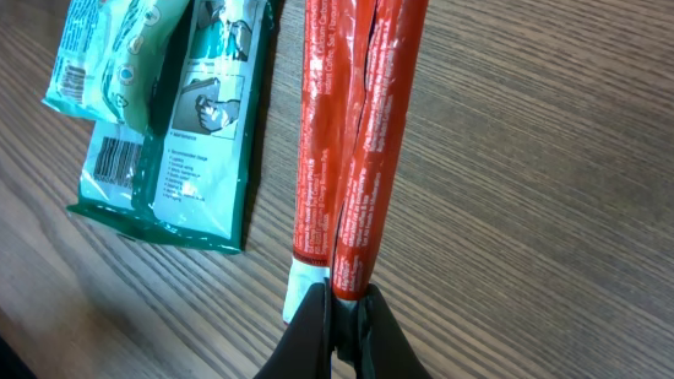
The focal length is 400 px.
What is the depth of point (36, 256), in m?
0.32
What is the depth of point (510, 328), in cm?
18.8
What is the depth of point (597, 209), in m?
0.18
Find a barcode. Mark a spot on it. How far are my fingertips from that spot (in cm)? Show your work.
Where the fingertips would meet: pixel (344, 303), depth ≈ 9.5 cm
Barcode: pixel (119, 153), depth ≈ 27.5 cm
Ahead = object depth - fingertip depth = 27.5 - 9.5 = 18.0 cm
Right of the fingertips ≈ -15.7 cm
Down from the fingertips ≈ -3.7 cm
Distance = sqrt(ahead^2 + right^2 + down^2) = sqrt(18.0^2 + (-15.7)^2 + (-3.7)^2) = 24.2 cm
